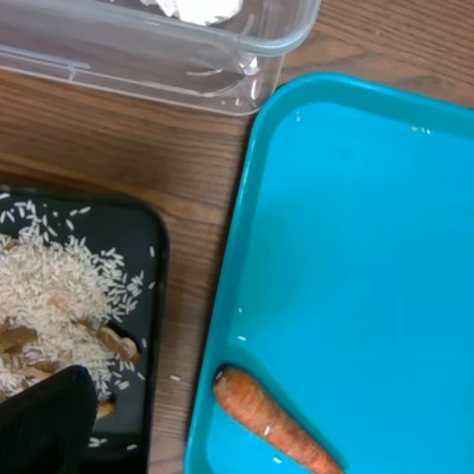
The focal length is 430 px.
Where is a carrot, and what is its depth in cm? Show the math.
Location: (244, 399)
Opposite edges: (263, 439), (287, 415)
Apparent size = sqrt((287 - 263)^2 + (439 - 415)^2) = 34 px
Physical size ≈ 2.1 cm
Distance = focal length * physical size / apparent size = 430 * 2.1 / 34 = 26.6 cm
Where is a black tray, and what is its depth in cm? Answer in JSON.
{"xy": [121, 224], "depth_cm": 26.0}
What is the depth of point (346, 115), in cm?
27.6
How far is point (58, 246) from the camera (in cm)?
25.4
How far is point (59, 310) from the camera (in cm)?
25.4
